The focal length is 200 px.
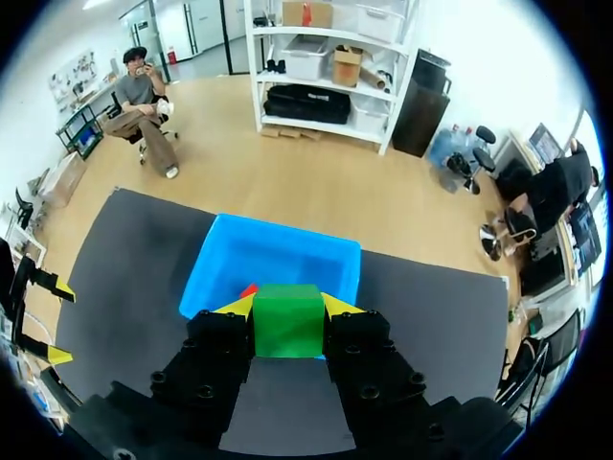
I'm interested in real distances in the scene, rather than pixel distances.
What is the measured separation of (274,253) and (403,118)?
5.370 ft

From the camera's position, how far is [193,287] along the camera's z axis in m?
0.249

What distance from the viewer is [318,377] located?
0.804 ft

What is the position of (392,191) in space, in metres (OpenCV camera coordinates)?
(0.718, -0.239, 1.378)

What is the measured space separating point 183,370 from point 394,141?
1961 mm

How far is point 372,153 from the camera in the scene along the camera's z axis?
157.6 centimetres

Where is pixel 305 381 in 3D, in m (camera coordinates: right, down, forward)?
(0.015, 0.243, 0.241)

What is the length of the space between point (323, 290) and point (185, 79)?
4135mm

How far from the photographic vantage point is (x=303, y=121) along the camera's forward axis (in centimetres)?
152.4

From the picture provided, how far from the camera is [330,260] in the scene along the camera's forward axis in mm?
339

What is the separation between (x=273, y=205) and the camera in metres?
1.305

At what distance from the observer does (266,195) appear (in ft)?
4.407

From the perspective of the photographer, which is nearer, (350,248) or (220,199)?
(350,248)

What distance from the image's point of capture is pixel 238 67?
2447mm

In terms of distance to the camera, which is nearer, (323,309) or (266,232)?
(323,309)

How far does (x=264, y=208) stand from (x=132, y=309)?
1062 mm

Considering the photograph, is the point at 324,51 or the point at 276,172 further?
the point at 276,172

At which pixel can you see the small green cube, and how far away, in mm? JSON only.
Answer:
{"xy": [288, 321], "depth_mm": 90}
